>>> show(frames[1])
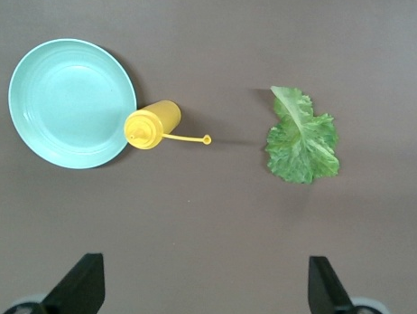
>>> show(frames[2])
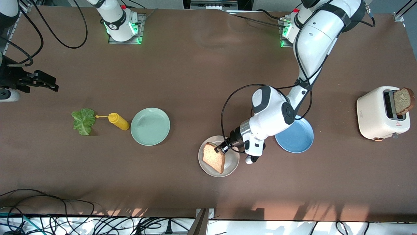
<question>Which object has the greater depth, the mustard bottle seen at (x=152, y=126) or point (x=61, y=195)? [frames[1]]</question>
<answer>Looks like point (x=61, y=195).</answer>
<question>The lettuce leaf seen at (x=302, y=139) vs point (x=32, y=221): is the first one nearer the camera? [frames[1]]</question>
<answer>yes</answer>
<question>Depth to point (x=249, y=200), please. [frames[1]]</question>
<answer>The camera is 581 mm from point (x=249, y=200).</answer>
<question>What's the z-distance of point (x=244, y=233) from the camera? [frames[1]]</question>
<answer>It's roughly 597 mm from the lens.</answer>
